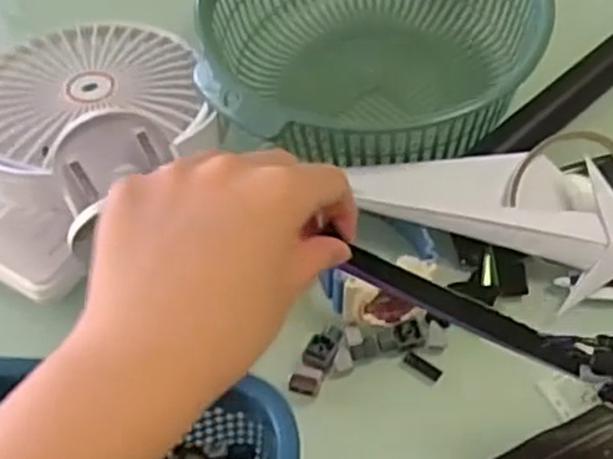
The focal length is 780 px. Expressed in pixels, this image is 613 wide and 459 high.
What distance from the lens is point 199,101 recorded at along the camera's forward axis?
0.502 m

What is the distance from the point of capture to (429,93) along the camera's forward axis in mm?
607

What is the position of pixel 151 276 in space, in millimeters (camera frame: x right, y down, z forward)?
(-49, 16, 257)

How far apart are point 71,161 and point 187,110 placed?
0.095 meters

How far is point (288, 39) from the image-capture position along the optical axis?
61.0 centimetres

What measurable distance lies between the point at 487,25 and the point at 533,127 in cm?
12.2

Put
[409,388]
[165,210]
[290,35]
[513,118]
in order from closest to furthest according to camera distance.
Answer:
1. [165,210]
2. [409,388]
3. [513,118]
4. [290,35]

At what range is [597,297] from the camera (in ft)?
1.495

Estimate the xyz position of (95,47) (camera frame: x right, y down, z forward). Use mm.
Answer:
(-135, -117, 539)

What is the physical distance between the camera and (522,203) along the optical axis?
19.09 inches

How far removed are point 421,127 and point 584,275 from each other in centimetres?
13.4

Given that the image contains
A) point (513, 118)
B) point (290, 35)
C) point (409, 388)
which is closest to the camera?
point (409, 388)

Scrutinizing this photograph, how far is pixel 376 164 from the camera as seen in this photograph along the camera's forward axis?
498 millimetres

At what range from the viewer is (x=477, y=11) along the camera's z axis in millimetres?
606

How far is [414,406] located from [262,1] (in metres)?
0.322

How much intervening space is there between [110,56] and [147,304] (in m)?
0.320

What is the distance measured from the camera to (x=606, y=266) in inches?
17.80

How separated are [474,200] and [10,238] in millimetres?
288

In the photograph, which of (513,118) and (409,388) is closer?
(409,388)

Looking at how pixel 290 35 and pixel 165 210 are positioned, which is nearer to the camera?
pixel 165 210

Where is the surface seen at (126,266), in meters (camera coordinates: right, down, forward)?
(-0.057, 0.013, 0.260)

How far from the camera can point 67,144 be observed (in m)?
0.425
